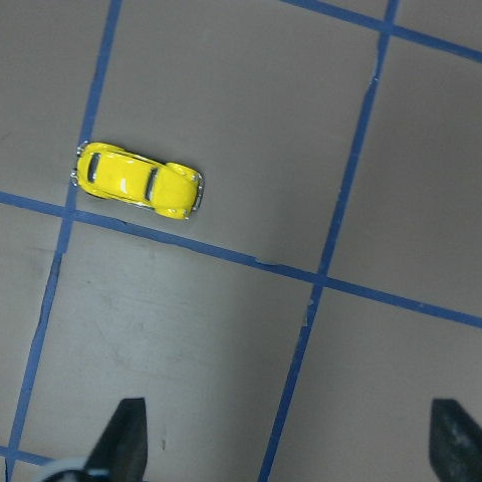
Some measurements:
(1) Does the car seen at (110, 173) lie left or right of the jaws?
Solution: left
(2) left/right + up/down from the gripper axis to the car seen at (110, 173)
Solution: 0.131 m left, then 0.089 m up
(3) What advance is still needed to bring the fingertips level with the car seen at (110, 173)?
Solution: about 0.246 m
